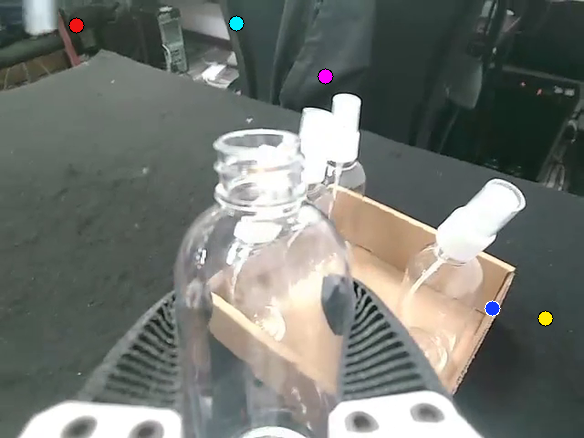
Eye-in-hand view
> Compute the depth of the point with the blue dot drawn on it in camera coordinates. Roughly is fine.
27 cm
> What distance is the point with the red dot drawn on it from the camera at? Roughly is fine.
166 cm
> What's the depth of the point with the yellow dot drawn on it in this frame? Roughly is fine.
29 cm
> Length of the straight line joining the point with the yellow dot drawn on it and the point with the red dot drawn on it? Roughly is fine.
190 cm
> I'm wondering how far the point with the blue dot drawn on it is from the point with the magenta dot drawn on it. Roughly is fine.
51 cm
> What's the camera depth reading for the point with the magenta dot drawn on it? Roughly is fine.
68 cm
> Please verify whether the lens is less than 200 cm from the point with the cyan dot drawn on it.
yes
